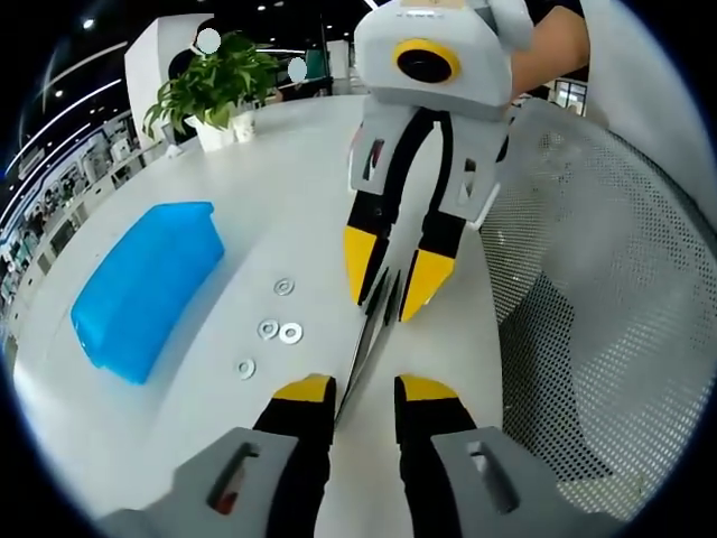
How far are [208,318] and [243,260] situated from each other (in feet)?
0.210

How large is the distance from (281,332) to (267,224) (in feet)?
0.431

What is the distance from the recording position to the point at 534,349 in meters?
0.132

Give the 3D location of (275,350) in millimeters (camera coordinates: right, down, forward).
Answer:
(-56, 51, 138)

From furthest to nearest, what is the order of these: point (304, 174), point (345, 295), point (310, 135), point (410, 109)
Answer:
point (310, 135) → point (304, 174) → point (345, 295) → point (410, 109)

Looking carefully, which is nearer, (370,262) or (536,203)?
(370,262)

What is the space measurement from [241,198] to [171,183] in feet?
1.004

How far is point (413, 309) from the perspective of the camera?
13.3 centimetres

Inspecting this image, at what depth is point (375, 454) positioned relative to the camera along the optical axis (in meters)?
0.095

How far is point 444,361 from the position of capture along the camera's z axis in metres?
0.131

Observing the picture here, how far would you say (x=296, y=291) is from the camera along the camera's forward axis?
0.170 metres

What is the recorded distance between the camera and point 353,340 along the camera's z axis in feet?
0.471

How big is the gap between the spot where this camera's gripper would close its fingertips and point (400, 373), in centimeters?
2.2

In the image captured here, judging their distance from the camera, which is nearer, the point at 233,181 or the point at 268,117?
the point at 233,181

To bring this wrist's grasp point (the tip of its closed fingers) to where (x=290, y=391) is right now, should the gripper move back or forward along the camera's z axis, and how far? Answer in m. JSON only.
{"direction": "back", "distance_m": 0.035}

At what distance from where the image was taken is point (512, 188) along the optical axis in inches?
8.10

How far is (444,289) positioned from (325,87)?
6.359ft

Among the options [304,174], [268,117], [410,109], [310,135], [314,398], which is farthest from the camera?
[268,117]

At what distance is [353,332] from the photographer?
0.147 m

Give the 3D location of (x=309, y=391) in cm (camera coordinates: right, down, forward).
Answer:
(-2.1, 4.8, 8.3)

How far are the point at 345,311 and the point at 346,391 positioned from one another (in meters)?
0.056

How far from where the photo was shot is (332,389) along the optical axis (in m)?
0.092

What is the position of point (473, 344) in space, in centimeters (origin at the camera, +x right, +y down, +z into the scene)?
(7.2, 4.9, 13.7)

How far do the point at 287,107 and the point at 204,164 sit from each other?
91.0 centimetres

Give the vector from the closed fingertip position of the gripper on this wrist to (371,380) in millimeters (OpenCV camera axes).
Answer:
(2, 5, 10)

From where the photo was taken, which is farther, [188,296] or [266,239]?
[266,239]

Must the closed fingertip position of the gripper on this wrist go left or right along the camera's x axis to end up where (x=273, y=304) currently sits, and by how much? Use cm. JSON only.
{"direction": "left", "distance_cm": 6.8}
